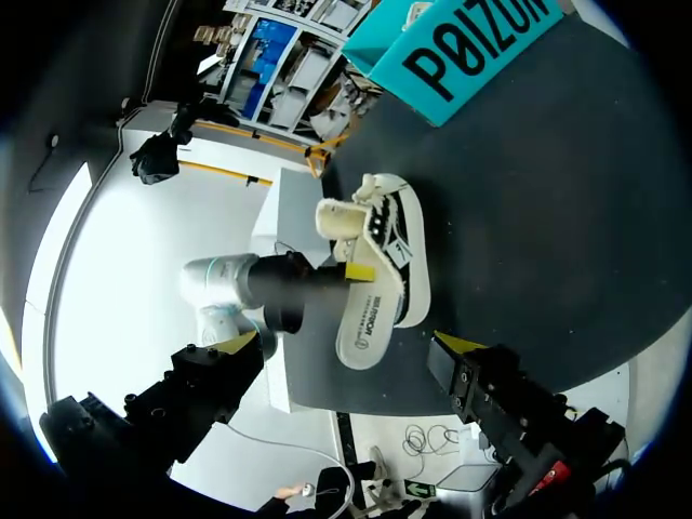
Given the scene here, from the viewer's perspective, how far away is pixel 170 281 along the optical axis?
4.245 ft

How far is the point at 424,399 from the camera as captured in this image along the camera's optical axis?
266mm

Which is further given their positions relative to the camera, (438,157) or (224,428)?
(224,428)

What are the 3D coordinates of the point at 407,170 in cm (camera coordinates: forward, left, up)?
(37.9, -10.7, 15.6)

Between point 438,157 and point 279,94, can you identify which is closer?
point 438,157

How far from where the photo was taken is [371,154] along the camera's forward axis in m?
0.49

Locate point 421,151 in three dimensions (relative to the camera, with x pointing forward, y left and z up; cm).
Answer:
(35.4, -12.8, 18.3)

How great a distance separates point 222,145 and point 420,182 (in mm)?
2286

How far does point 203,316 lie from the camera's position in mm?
354

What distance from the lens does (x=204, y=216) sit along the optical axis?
1645mm

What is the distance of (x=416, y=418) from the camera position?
104.7 centimetres

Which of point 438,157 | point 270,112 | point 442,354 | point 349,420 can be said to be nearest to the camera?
point 442,354

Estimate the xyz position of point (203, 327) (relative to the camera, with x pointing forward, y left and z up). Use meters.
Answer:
(0.343, 0.262, -0.128)

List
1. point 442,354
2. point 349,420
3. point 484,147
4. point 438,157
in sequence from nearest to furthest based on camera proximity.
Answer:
point 442,354 < point 484,147 < point 438,157 < point 349,420

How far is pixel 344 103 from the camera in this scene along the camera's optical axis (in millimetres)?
1949

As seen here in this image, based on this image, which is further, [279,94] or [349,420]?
[279,94]

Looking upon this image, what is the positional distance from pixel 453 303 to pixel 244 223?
1909 millimetres

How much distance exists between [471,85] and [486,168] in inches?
5.86

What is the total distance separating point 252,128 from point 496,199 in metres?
2.54

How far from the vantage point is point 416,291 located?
287mm

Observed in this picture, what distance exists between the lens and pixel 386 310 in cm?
27.7

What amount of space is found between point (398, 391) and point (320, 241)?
39.3cm

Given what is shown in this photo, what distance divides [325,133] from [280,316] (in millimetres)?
2559
